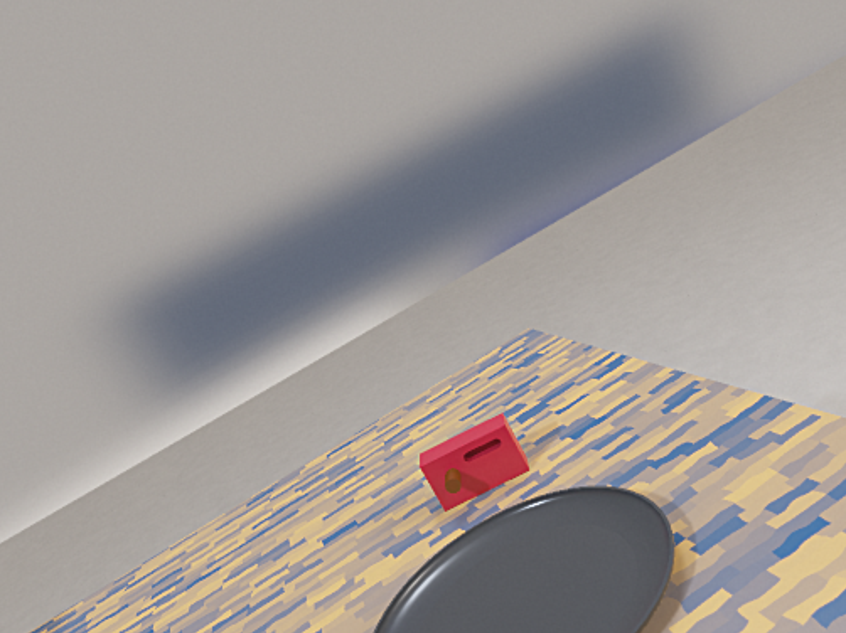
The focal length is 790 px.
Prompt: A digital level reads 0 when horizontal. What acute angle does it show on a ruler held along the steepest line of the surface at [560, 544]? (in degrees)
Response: 0

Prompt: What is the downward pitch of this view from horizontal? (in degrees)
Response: 11

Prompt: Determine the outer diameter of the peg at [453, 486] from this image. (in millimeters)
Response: 11

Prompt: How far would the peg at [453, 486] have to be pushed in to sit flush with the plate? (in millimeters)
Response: 17

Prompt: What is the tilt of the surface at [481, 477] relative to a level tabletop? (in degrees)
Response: 90

